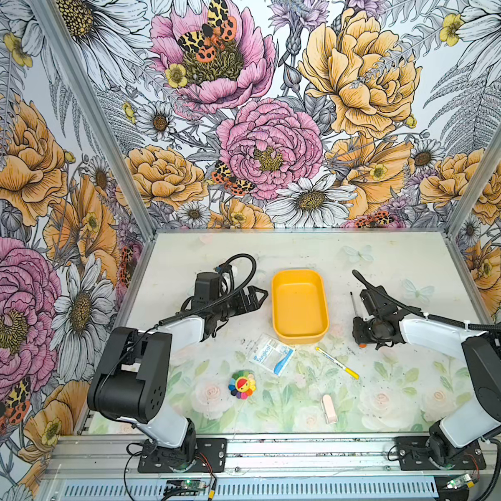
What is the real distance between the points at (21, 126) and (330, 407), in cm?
94.3
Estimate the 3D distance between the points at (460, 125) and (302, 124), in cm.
47.8
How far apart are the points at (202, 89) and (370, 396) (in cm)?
95.6
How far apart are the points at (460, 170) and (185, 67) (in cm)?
91.5
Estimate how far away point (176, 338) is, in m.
0.58
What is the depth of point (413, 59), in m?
0.83
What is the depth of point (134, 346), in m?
0.52
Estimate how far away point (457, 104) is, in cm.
91.4
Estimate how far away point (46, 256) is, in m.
0.74
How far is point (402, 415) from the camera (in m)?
0.82
